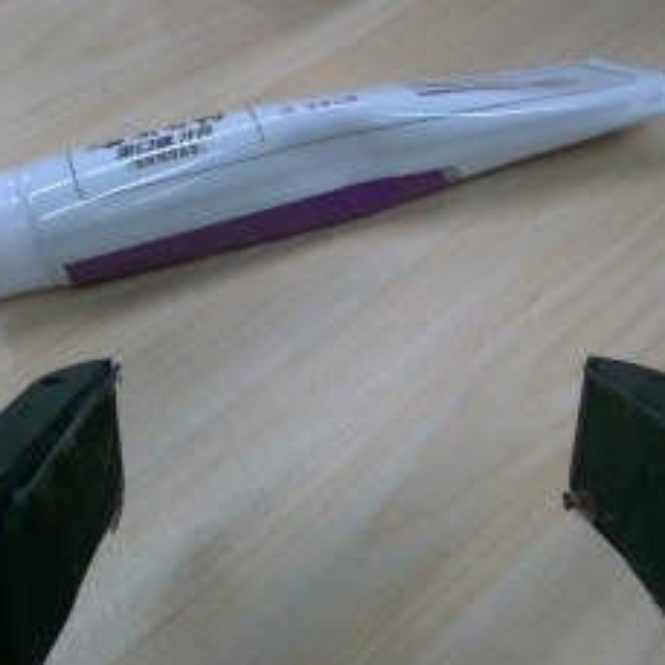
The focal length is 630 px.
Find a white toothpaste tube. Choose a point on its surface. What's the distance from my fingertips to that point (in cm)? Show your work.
Where the fingertips would meet: pixel (353, 390), depth ~ 11.4 cm
White toothpaste tube: pixel (265, 161), depth ~ 15.0 cm
Ahead = object depth - fingertip depth = 15.0 - 11.4 = 3.6 cm
Right of the fingertips ~ -1.8 cm
Down from the fingertips ~ -5.2 cm
Total distance = sqrt(ahead**2 + right**2 + down**2) = sqrt(3.6**2 + (-1.8)**2 + (-5.2)**2) = 6.6 cm
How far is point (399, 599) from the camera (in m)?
0.122
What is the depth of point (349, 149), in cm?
15.6
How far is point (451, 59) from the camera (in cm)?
20.9
